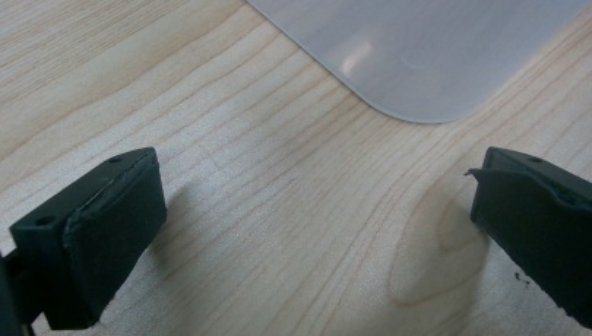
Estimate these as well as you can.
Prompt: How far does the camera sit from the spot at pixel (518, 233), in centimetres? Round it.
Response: 7 cm from the camera.

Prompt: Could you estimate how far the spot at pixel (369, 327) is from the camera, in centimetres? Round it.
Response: 9 cm from the camera.

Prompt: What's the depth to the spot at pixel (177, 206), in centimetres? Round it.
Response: Somewhere near 10 cm.

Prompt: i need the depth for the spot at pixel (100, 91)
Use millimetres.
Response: 114 mm or so.

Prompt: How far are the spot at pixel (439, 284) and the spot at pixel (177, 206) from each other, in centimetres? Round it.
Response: It comes to 8 cm.

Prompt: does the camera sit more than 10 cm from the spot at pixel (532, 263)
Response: No

